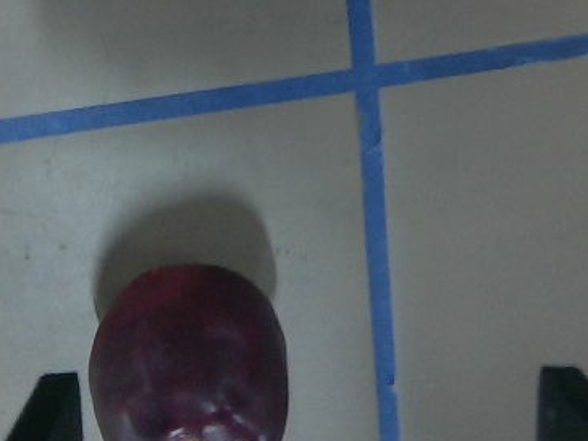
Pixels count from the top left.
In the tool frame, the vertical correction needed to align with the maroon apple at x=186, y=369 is 39 millimetres down.
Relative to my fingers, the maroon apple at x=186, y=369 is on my left.
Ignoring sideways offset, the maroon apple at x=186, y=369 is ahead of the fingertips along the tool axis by 92 millimetres.
